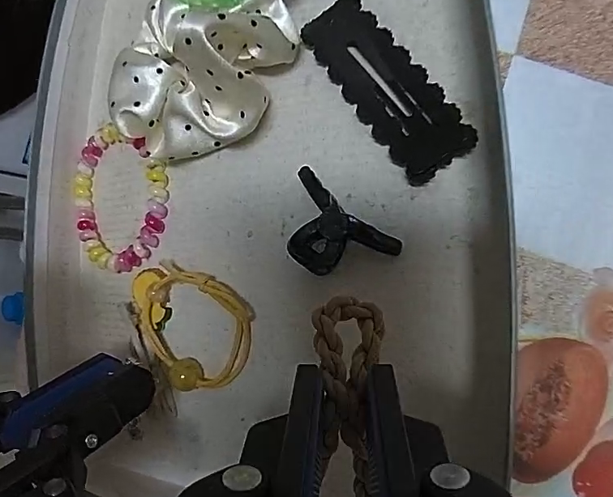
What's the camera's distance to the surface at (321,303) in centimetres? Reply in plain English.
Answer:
Estimated at 17.9 centimetres.
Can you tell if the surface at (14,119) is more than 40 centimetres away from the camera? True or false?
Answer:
True
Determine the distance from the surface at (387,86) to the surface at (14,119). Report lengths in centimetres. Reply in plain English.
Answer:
My estimate is 83.2 centimetres.
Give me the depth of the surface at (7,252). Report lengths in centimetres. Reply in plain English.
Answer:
Its depth is about 83.2 centimetres.
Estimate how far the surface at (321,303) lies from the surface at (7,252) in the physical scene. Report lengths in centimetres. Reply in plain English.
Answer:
~87.2 centimetres
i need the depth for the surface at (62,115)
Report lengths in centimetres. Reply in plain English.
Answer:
23.1 centimetres from the camera.
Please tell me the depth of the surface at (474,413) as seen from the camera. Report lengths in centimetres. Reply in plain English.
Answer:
15.4 centimetres.
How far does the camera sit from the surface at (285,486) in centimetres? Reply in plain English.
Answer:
It's about 7.7 centimetres away.
